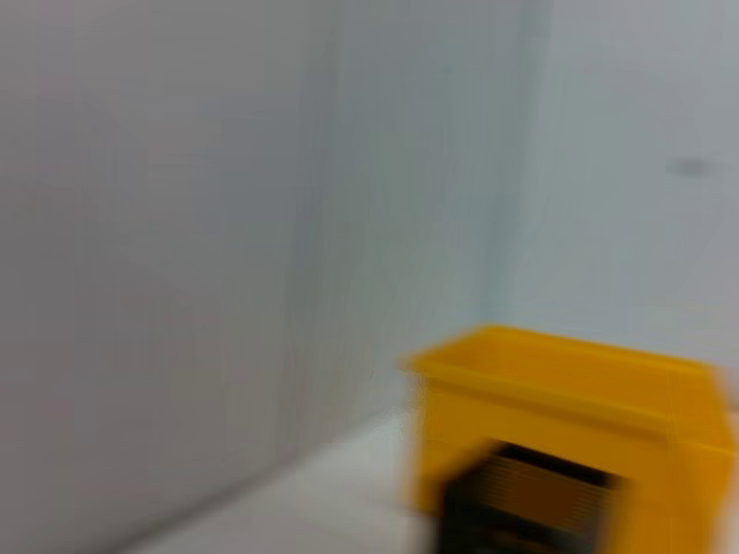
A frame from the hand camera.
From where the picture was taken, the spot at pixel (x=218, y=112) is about 0.45 m away.
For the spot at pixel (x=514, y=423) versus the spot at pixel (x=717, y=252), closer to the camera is the spot at pixel (x=514, y=423).
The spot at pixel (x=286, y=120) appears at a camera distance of 0.50 m.
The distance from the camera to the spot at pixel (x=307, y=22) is 0.50 m.
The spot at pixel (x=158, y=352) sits 0.45 m from the camera.
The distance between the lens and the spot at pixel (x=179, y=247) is 0.44 m.
